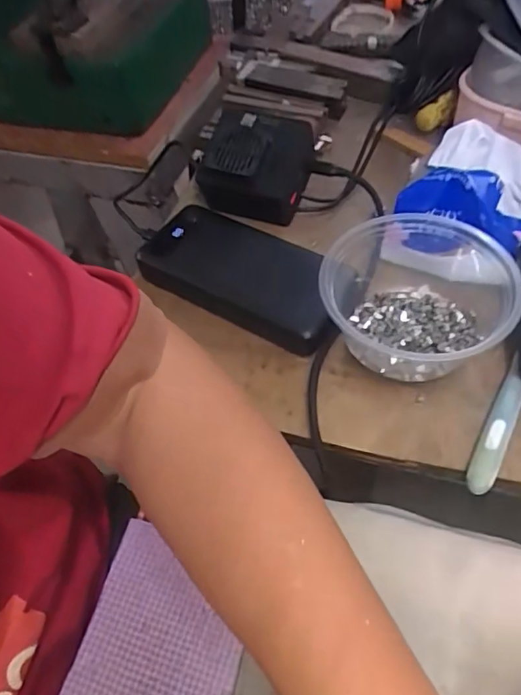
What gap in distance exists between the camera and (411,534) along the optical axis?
0.311 m

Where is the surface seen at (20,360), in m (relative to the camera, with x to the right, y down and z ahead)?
(-0.085, 0.005, 0.186)

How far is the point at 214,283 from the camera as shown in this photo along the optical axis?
366 mm

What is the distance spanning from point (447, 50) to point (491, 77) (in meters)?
0.044

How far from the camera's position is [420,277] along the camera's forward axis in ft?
1.236

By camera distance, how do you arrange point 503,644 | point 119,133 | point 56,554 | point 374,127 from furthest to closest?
point 119,133 > point 374,127 > point 56,554 > point 503,644

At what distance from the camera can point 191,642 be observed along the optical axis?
0.926ft

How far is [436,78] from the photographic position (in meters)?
0.445

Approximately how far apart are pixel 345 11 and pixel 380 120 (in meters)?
0.235

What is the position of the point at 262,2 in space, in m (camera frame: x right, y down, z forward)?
(0.008, -1.326, 1.995)

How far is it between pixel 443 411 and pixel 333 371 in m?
0.073

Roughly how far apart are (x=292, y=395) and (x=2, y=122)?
1.591ft

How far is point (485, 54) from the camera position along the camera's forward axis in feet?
1.341

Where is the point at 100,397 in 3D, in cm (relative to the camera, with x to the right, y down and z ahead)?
(-6.6, 2.1, 21.6)

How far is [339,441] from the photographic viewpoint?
31.6 centimetres

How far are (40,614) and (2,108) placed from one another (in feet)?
1.735

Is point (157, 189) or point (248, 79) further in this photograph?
point (157, 189)

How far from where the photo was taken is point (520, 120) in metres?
0.387

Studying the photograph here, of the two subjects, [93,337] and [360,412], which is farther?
[360,412]

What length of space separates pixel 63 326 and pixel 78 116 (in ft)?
1.481

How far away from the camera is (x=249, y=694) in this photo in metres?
0.267

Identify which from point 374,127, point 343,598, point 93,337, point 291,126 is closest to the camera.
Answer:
point 343,598
